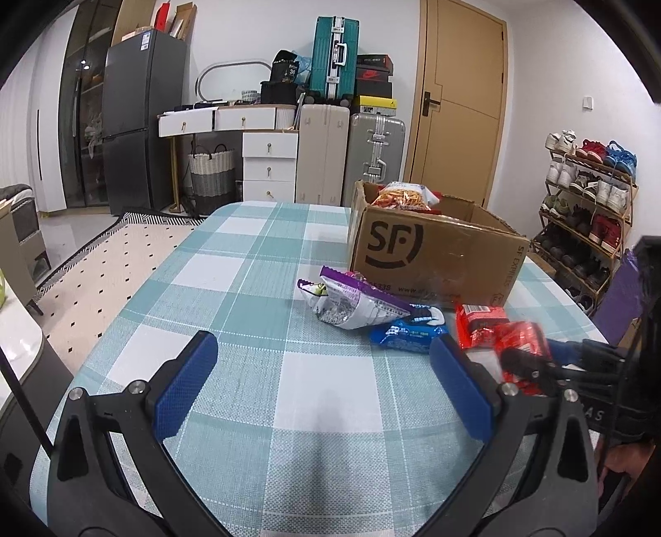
The scene depth at the surface at (282, 125) is 4.7 feet.
The scene depth at the surface at (343, 380) is 0.6 feet.
The scene depth at the surface at (342, 159) is 4.9 feet.
